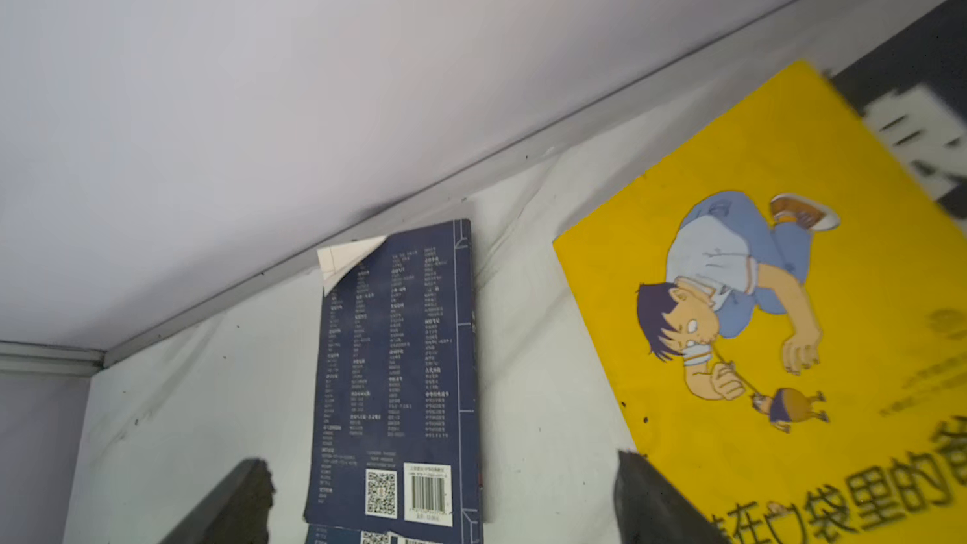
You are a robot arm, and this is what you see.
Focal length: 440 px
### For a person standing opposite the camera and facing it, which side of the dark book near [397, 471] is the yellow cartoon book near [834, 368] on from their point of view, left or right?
left

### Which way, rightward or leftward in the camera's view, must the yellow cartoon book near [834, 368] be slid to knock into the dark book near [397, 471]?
leftward

